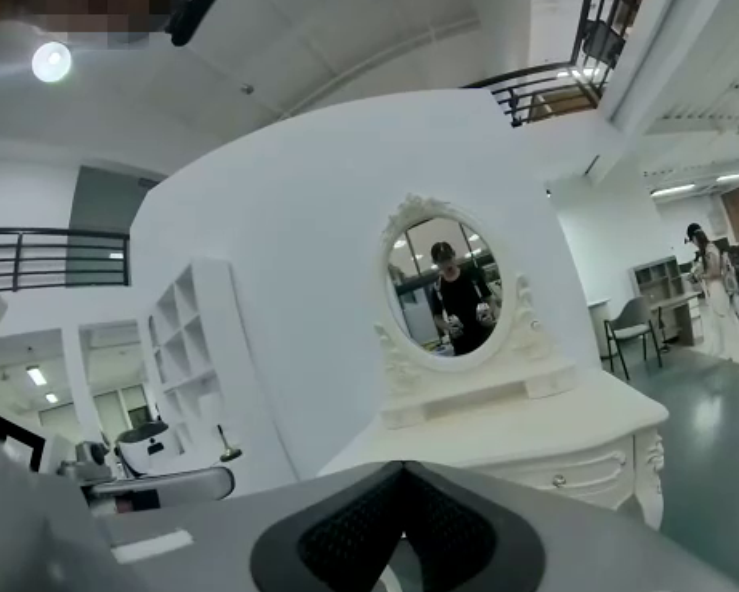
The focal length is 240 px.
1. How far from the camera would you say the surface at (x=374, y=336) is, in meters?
Approximately 1.008 meters
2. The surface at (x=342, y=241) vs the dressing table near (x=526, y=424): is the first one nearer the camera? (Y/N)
N
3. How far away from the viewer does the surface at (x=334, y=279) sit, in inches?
Approximately 43.6 inches
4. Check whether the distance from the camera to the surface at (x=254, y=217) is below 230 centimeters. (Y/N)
Y
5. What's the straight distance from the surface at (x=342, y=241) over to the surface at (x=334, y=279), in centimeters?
Approximately 17.4 centimeters
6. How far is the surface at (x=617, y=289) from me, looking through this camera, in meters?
Approximately 2.314 meters
